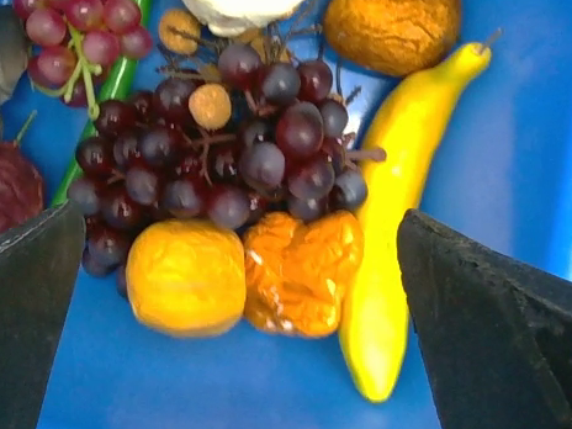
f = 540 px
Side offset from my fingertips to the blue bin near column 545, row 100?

11.0 centimeters to the right

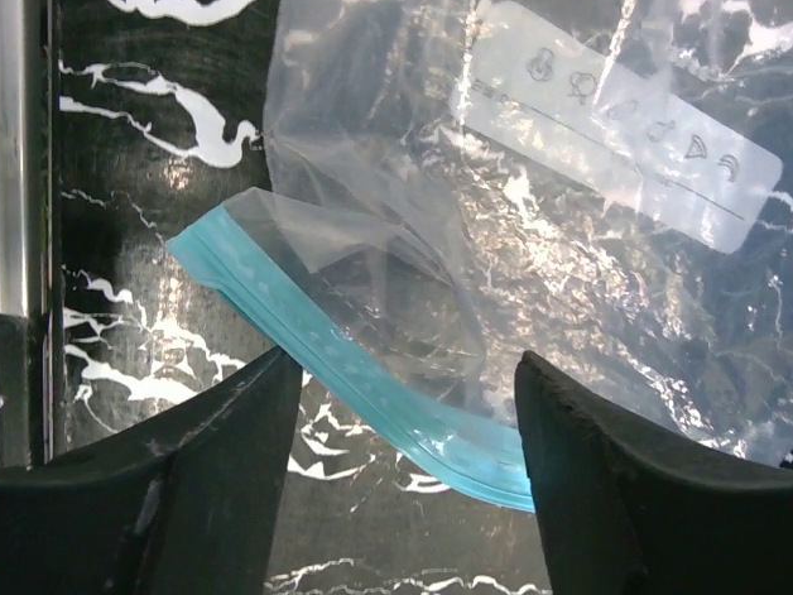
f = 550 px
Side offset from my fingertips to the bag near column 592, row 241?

6.7 centimeters to the right

